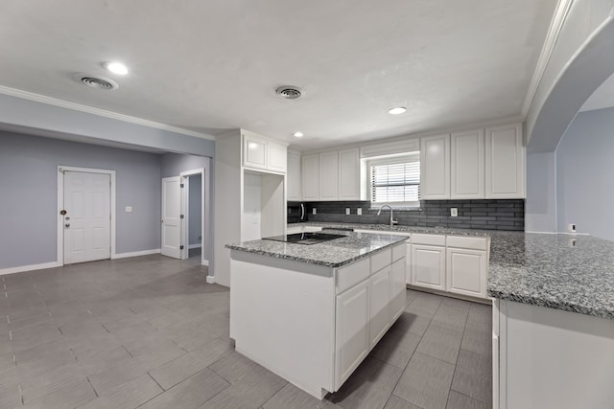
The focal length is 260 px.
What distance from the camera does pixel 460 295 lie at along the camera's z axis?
3387 mm

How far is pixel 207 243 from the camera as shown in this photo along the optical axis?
5.25 meters

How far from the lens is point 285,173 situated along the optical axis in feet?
14.6

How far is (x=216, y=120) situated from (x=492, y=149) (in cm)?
357

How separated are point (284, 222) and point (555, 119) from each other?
3.54 metres

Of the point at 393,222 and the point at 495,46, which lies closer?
the point at 495,46

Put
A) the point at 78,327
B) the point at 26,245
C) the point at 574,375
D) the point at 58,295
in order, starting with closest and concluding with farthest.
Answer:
the point at 574,375, the point at 78,327, the point at 58,295, the point at 26,245

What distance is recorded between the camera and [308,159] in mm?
5164

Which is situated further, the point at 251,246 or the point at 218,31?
the point at 251,246

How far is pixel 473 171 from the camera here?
11.5ft

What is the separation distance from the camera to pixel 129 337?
2.39m

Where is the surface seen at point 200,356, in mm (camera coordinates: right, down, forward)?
(-867, 1236, 2102)

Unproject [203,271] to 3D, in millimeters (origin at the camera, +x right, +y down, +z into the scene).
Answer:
(-1894, 1233, 4762)

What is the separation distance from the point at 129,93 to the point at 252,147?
165 cm

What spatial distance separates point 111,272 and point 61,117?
9.75 feet

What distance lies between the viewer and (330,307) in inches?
63.2

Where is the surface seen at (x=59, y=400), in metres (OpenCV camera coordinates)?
(-1.55, 1.23, 1.63)

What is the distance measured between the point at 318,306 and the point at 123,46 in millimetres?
2206

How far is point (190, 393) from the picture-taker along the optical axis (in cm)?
170

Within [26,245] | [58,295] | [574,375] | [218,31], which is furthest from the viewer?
[26,245]

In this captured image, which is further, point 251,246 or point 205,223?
point 205,223

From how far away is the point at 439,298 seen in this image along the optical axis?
3432mm

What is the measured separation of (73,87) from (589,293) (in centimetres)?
378
